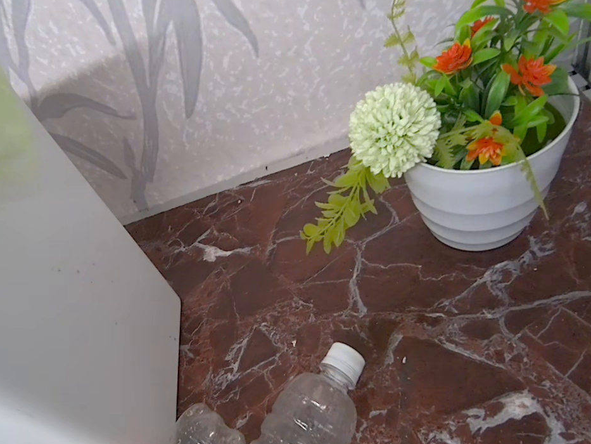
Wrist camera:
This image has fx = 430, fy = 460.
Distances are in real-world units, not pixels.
> The spot at (469,87) is how far from the spot at (339,265)?
0.196 m
> Looking at this photo, what's the depth of the spot at (308,158)?
0.580 m
> Now find how far the spot at (308,158) is from the spot at (286,17).
0.159 m
> Is the spot at (548,16) more in the foreground than the spot at (339,265)? Yes or no?
yes
> For the log: distance between the spot at (409,269) and the spot at (548,16)?
0.216 m
